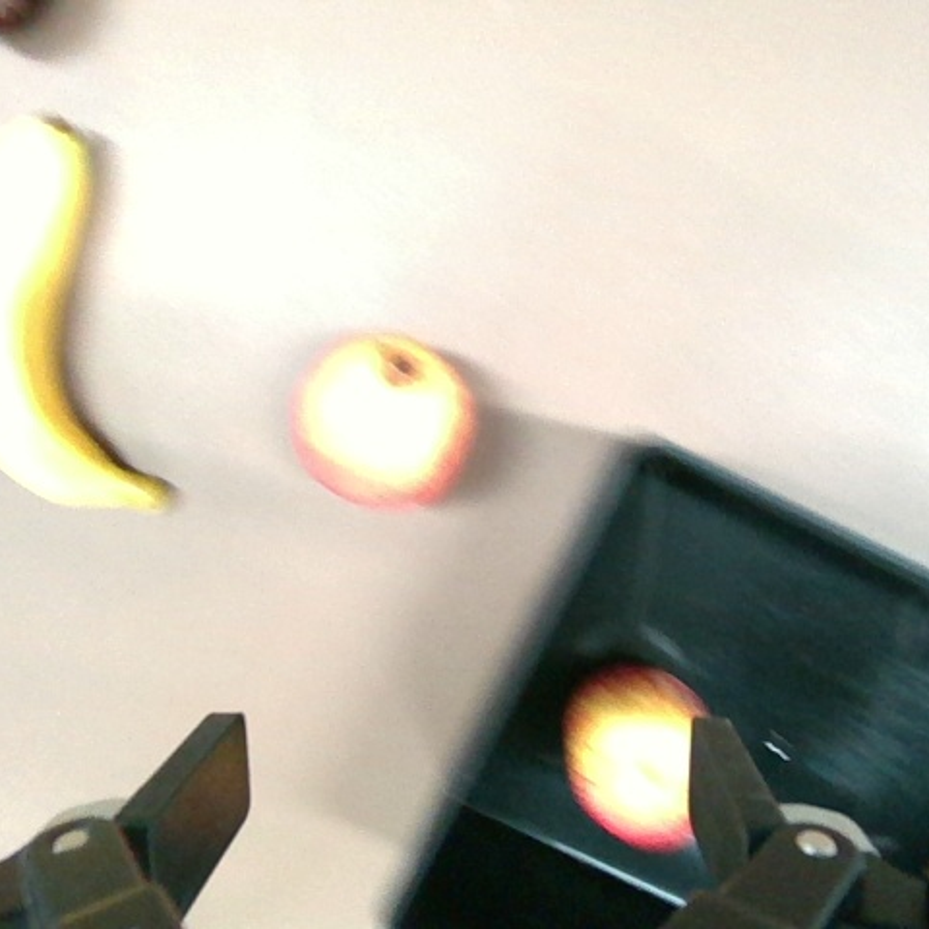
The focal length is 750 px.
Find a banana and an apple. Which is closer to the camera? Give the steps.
Banana: at (16, 237), depth ≈ 35.8 cm
Apple: at (382, 405), depth ≈ 31.2 cm
Compare the depths: 31.2 < 35.8
Closer to the camera: apple
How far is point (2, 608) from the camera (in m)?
0.42
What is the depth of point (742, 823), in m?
0.12
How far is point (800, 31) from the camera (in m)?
0.34
